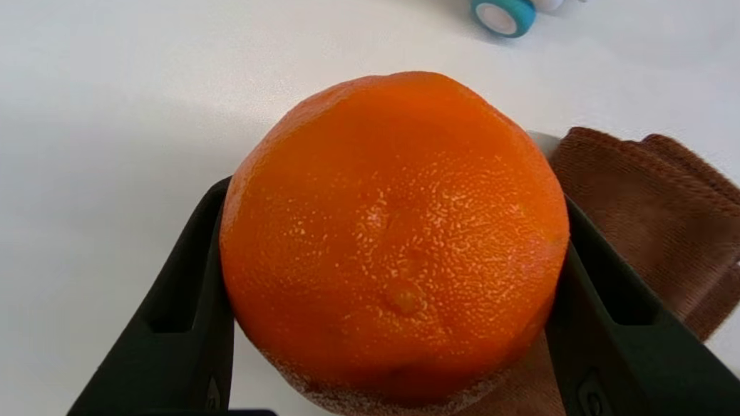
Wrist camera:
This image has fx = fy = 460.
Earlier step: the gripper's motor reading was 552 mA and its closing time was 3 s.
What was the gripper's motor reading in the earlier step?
The motor reading was 552 mA.
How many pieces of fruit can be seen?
There is one piece of fruit.
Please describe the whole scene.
An orange fruit with shiny, dimpled skin fills the middle of the view, held between two dark gripper fingers. Beneath it is a plain white surface with a folded brown cloth on the right. At the top edge, part of an object with a teal and white wheel-like piece is visible.
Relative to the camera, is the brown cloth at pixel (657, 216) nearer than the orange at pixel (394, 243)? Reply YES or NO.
NO.
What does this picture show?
A black gripper is holding a round orange fruit above a white surface, with a folded brown cloth nearby.
